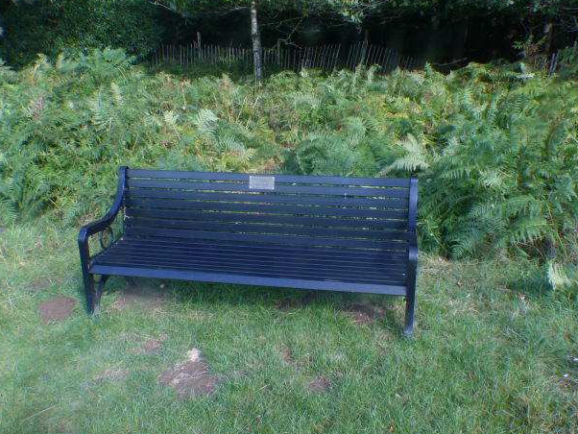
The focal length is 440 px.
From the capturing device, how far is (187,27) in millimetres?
17531

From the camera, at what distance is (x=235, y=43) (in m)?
17.9

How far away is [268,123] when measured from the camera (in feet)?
22.6

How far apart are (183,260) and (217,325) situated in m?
0.54

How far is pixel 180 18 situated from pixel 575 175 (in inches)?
647

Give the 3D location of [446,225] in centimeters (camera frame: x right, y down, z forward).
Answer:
(150, 8, 417)

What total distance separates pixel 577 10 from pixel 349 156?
5710mm

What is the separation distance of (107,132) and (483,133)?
419 cm

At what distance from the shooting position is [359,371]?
278 cm

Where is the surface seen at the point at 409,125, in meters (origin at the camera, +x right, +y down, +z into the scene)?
(1.53, -1.16, 5.58)

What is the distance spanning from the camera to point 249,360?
114 inches

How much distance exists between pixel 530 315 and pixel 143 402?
2707 millimetres

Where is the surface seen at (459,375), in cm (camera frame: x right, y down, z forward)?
(104, 97, 268)

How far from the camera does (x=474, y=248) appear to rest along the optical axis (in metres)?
4.01

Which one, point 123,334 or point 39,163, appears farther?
point 39,163

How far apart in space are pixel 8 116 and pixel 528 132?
5700 mm

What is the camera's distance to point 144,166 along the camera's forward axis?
5.23m

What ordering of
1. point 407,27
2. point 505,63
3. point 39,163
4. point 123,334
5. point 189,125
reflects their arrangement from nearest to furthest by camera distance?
point 123,334
point 39,163
point 189,125
point 505,63
point 407,27

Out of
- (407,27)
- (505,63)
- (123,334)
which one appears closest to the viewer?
(123,334)

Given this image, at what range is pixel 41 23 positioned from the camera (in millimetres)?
15536

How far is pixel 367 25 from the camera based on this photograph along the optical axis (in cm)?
1414
